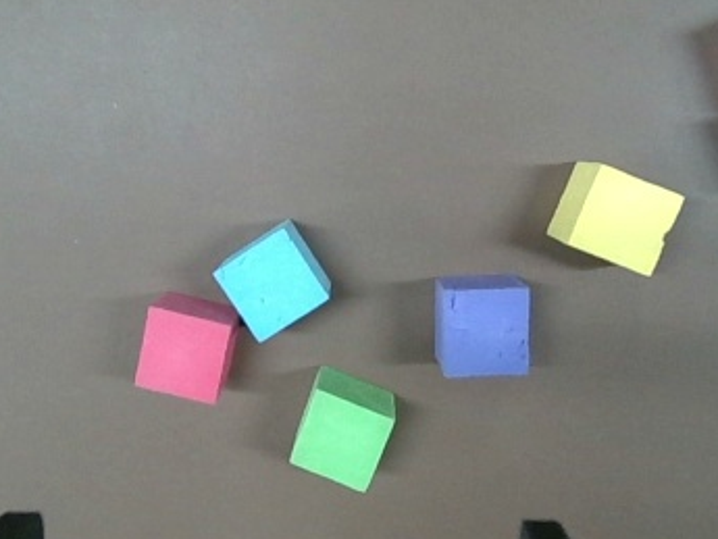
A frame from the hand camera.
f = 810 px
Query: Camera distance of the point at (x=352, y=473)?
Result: 23 in.
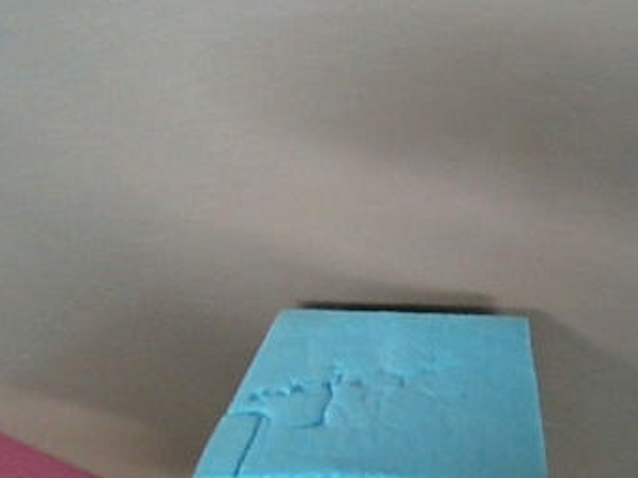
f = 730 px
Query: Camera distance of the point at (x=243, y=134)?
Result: 7 in.
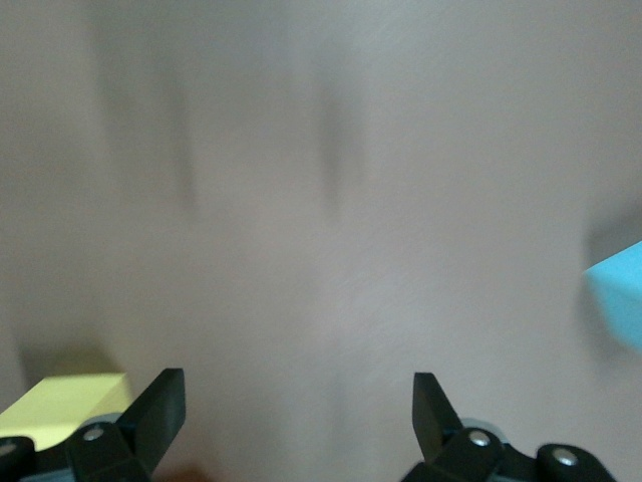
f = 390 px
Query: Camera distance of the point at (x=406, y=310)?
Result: 11 in.
